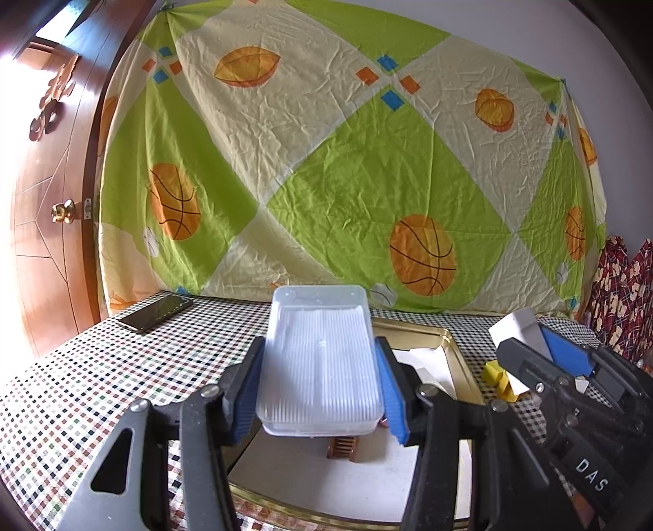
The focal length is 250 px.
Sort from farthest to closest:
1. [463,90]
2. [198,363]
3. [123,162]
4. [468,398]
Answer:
1. [123,162]
2. [463,90]
3. [198,363]
4. [468,398]

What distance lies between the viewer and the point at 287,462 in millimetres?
155

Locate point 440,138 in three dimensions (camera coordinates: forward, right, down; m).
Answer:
(0.398, 0.243, -0.281)

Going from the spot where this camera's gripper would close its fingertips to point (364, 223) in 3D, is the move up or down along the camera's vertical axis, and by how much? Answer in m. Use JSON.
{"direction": "up", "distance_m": 0.137}

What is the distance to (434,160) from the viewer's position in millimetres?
410

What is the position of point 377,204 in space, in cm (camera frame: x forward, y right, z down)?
(43.4, 10.7, -13.8)

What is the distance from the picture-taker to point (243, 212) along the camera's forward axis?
0.46 meters

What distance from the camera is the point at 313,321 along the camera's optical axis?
0.12 metres

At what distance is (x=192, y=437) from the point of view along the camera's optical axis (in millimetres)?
52

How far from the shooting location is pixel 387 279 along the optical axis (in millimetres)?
476

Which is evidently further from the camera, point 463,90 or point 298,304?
point 463,90

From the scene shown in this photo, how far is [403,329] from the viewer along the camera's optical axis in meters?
0.34

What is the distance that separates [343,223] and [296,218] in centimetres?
8.5

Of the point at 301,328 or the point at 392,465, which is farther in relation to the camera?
the point at 392,465

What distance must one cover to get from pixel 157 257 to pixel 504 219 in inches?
30.46

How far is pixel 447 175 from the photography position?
1.364 ft

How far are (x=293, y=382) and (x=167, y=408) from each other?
5.2 centimetres

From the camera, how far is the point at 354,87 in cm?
37.5

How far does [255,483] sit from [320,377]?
120mm

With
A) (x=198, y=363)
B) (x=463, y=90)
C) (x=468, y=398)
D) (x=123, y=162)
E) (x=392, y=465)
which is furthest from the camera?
(x=123, y=162)

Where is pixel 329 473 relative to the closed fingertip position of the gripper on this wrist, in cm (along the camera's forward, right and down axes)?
(1.8, 0.8, 11.3)

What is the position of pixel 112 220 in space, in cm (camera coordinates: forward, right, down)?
(42.3, -48.2, -13.7)

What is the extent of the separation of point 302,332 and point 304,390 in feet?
0.10

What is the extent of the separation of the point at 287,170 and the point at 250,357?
0.40 meters

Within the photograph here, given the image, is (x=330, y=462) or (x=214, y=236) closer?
(x=330, y=462)

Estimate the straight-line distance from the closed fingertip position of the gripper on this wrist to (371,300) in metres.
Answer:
0.40

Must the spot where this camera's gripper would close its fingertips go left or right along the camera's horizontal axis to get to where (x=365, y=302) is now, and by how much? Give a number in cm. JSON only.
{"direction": "right", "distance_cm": 2.5}
